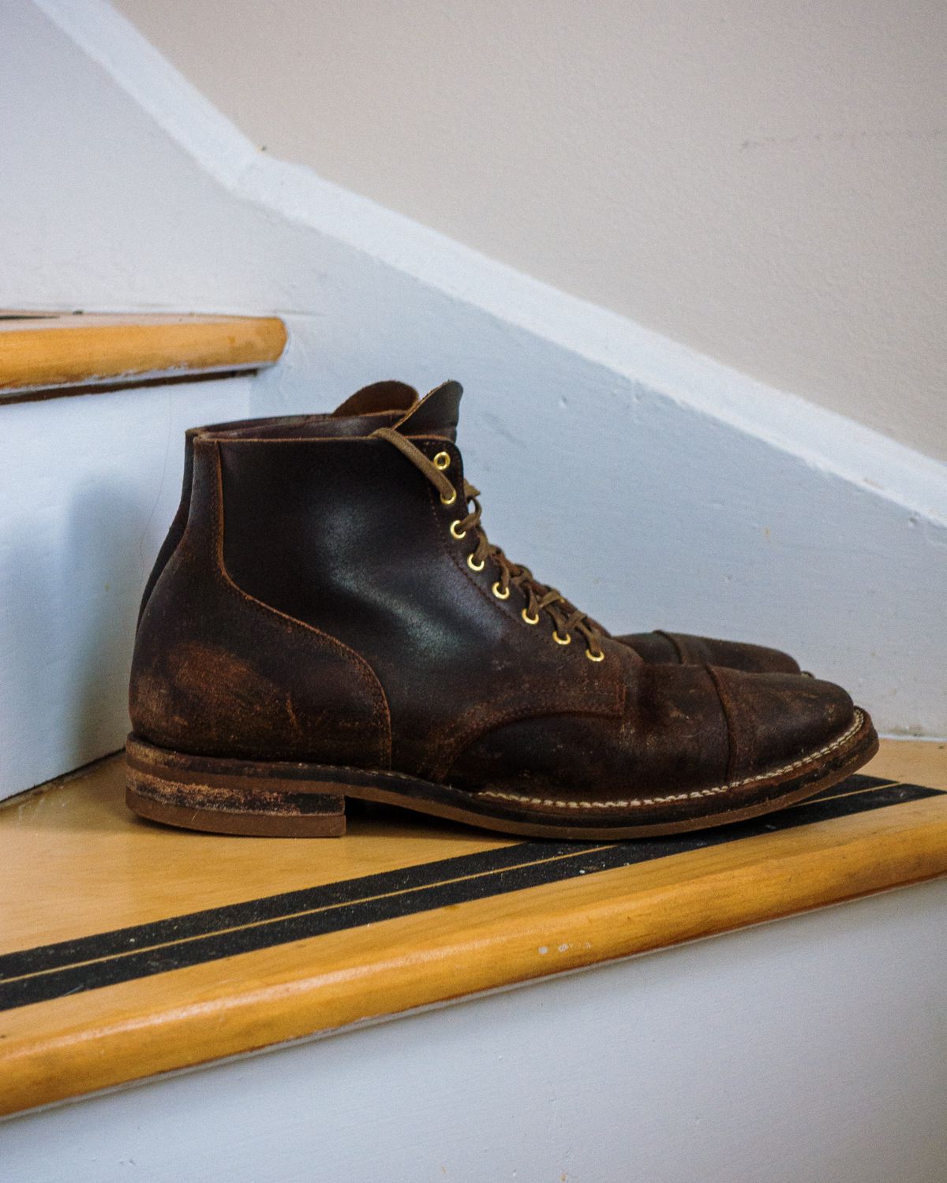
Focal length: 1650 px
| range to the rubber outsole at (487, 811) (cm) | 65.3 |
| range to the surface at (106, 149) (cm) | 86.4 |
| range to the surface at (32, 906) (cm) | 59.7 |
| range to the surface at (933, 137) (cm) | 77.1 |
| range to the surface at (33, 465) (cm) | 68.5 |
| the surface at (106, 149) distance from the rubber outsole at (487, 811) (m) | 0.430 |
